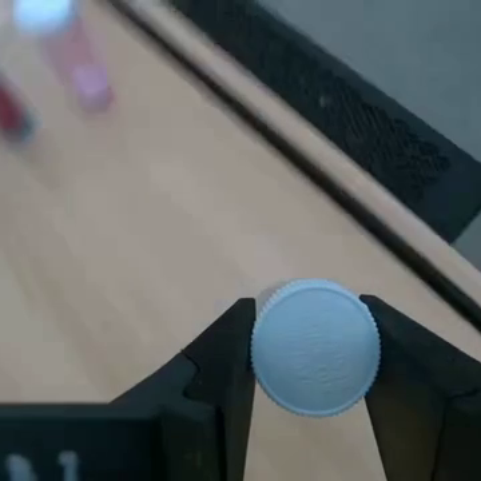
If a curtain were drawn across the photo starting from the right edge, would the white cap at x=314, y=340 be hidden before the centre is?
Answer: yes
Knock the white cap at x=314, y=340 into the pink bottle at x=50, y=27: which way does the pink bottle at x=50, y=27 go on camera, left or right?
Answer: left
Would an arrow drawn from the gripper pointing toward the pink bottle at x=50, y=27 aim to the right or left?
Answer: left
